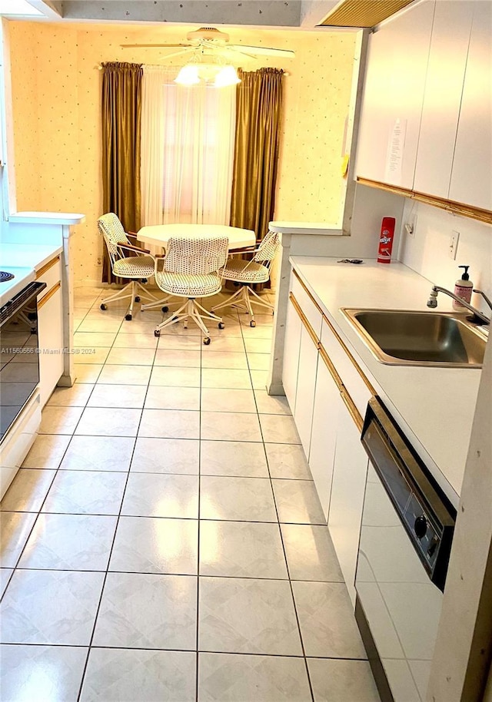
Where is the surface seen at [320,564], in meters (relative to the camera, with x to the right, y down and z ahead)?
(0.28, 0.80, 2.33)

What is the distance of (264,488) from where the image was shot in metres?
2.82

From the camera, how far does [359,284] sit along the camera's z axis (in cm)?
295

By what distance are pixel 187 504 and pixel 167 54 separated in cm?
462

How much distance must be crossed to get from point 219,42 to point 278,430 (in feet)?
8.63

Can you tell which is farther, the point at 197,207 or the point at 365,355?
the point at 197,207

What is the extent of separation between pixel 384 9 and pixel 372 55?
40 centimetres

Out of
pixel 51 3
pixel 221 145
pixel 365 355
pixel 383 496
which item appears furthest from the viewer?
pixel 221 145

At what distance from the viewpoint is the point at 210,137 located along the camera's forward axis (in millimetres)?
5941

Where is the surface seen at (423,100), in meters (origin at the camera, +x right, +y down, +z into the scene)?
(0.68, -0.95, 2.37)

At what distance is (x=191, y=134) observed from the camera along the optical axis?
5.91 metres

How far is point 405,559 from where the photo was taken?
1458 millimetres

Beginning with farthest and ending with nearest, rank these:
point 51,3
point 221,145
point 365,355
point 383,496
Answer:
point 221,145 → point 51,3 → point 365,355 → point 383,496

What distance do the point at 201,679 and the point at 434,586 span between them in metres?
0.86

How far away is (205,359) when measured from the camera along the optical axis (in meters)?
4.45

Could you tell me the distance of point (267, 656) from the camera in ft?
6.22

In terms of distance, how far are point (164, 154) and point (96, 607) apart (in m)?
4.78

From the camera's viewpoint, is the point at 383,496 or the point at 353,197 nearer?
the point at 383,496

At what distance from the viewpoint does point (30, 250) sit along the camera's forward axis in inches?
132

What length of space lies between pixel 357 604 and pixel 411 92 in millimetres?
1948

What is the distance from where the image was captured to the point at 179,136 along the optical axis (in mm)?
5914

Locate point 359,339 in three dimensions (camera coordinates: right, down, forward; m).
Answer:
(0.38, -0.04, 2.10)

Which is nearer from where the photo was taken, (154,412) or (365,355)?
(365,355)
